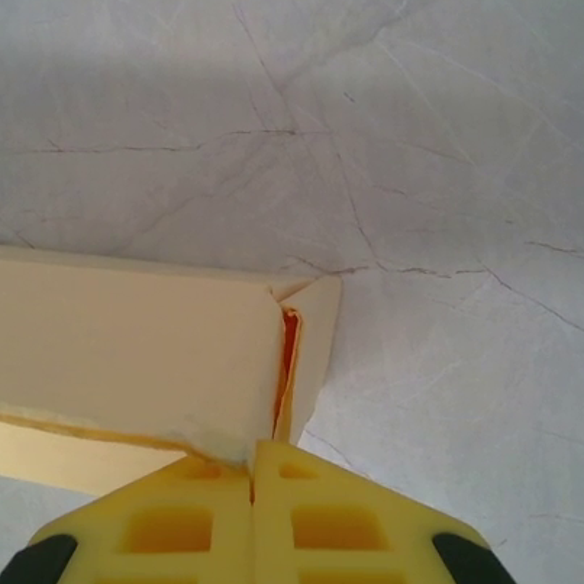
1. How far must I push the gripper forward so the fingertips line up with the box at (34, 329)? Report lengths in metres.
About 0.016 metres.
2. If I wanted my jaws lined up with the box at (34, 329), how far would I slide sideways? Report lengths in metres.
From here, 0.038 metres left.
